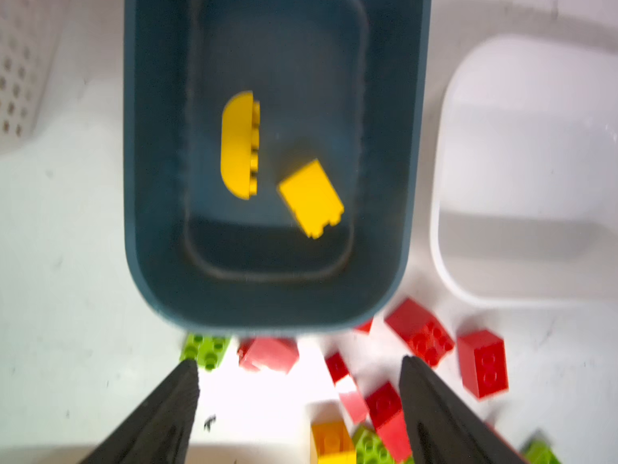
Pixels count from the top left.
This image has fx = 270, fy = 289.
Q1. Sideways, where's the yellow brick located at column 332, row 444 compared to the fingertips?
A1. right by 1.0 inches

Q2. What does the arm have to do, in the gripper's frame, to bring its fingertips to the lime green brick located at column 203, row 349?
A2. left by 3.0 inches, down by 3.6 inches and forward by 3.3 inches

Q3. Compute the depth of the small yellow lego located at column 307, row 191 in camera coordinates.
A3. 7.4 inches

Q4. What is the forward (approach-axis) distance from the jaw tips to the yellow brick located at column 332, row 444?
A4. 2.3 inches

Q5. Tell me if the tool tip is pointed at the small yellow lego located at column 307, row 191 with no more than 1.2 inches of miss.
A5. yep

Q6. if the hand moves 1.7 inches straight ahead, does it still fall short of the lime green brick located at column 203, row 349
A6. yep

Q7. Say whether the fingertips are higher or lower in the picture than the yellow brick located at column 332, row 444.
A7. higher

